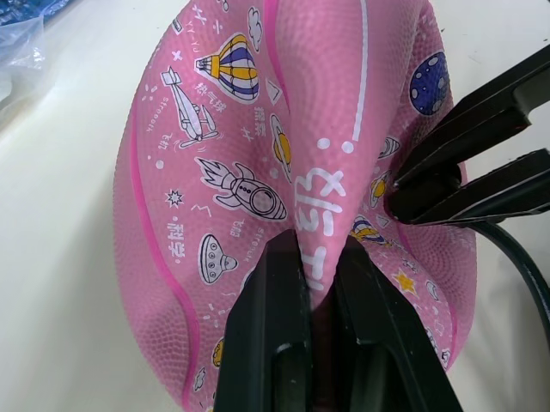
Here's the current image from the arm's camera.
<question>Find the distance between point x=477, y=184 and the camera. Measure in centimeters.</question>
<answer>Roughly 12.1 centimetres.</answer>
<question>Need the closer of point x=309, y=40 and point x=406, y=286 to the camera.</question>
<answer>Point x=309, y=40.</answer>
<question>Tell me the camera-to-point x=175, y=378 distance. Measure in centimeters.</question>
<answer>Roughly 10.6 centimetres.</answer>
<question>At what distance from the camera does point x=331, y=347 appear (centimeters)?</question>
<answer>Roughly 6.7 centimetres.</answer>
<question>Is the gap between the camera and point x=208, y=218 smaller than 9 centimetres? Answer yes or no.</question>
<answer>No.</answer>
